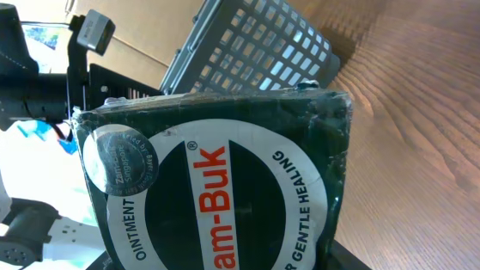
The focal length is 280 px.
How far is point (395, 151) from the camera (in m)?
0.371
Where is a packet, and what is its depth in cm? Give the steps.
Position in the image: (215, 168)
Endpoints: (95, 212), (342, 193)
Size in the image = sqrt((342 - 95)^2 + (212 - 193)^2) = 248 px
True size ≈ 6.4 cm
Depth = focal length * true size / size in the image = 280 * 6.4 / 248 = 7.2 cm
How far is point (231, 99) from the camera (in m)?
0.065
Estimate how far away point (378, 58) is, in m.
0.475
